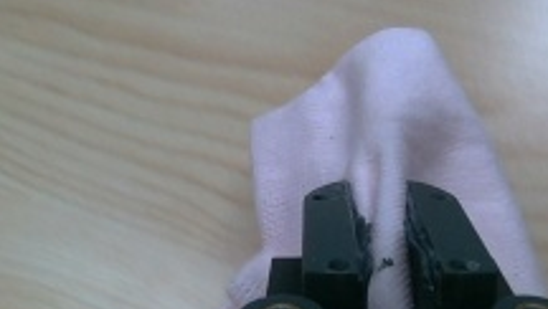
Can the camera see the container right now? no
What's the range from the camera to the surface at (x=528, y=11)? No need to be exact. 19 cm
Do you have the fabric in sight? yes
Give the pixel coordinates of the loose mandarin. not found
